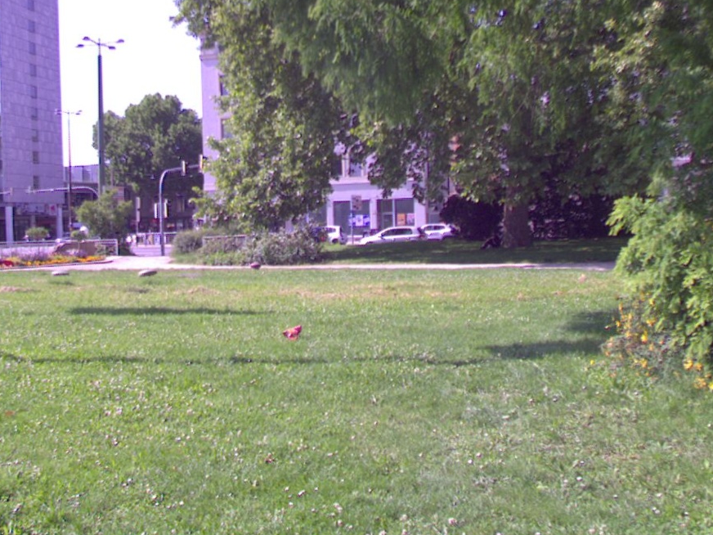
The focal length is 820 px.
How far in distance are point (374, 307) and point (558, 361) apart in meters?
5.11

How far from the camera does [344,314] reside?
1135 cm

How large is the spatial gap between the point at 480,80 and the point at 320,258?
20.5m

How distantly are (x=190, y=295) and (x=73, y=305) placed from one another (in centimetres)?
227

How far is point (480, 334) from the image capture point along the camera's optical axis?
9.23 m

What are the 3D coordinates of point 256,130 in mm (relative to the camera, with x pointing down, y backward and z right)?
(-5336, -32309, -4047)

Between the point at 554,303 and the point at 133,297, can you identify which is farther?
the point at 133,297

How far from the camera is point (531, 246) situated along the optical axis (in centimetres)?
3446

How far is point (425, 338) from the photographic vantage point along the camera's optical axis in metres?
9.02

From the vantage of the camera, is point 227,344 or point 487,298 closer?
point 227,344

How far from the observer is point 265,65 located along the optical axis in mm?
32881

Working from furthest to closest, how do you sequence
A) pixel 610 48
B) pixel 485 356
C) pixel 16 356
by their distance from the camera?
pixel 610 48 → pixel 16 356 → pixel 485 356

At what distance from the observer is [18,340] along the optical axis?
31.8 ft

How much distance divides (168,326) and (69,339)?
4.99 feet

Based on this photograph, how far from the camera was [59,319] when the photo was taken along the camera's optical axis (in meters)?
11.2

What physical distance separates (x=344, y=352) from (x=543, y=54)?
6570 millimetres

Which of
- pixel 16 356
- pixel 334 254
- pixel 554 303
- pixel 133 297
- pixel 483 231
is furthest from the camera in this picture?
pixel 483 231

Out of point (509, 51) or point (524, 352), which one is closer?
point (524, 352)

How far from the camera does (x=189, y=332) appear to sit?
10.2 metres

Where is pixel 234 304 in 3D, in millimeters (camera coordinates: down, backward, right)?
(571, -12812, -1940)

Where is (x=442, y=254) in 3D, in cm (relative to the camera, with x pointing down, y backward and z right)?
(-56, -3458, 356)

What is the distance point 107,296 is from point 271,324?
17.1ft

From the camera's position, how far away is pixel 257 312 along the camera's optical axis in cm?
1186
